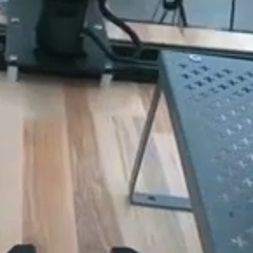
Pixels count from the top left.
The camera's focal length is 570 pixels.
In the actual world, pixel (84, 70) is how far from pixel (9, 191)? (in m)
0.228
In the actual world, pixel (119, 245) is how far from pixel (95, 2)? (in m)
0.326
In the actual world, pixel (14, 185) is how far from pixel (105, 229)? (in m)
0.090
